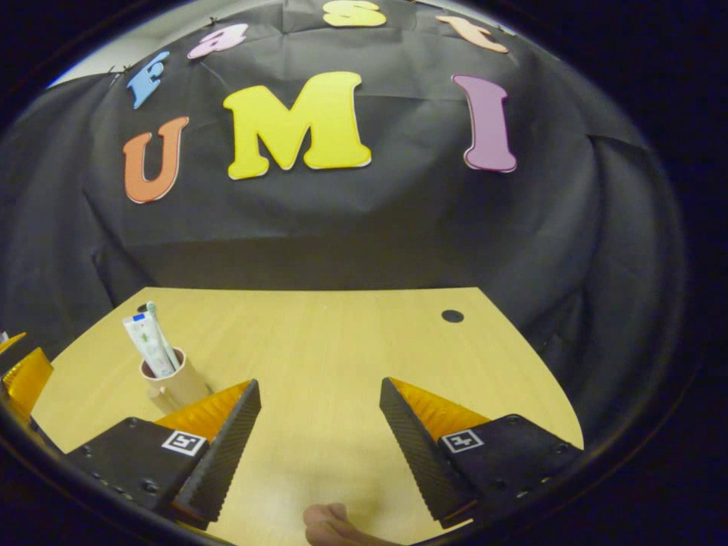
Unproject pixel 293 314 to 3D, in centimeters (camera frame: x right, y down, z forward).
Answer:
(-25.1, 17.1, 83.9)

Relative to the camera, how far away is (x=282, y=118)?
0.668m

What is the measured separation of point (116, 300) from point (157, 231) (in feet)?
2.016

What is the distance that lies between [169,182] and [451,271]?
1279mm

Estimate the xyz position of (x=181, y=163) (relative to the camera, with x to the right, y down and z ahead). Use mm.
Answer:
(-719, -532, 685)

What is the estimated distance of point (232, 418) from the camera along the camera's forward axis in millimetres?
84

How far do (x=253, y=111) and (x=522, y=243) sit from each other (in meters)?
1.243

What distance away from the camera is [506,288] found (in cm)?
102.2

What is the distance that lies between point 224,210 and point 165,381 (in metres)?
0.729

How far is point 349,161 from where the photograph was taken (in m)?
0.763

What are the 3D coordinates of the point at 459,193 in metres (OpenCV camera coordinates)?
(0.369, -0.333, 0.820)

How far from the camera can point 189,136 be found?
642 millimetres

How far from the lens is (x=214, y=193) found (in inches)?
29.81

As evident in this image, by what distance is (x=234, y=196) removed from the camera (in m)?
0.775

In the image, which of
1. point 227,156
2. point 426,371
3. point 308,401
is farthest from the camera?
point 227,156

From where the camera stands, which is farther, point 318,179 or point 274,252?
point 274,252

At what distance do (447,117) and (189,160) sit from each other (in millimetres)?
1022

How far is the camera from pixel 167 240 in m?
0.800

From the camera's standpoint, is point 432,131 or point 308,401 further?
point 432,131

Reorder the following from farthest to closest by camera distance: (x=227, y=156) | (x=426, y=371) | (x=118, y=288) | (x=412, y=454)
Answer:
(x=118, y=288)
(x=227, y=156)
(x=426, y=371)
(x=412, y=454)

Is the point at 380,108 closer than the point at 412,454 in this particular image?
No

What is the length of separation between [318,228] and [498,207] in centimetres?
72.5

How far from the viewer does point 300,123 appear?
2.246ft
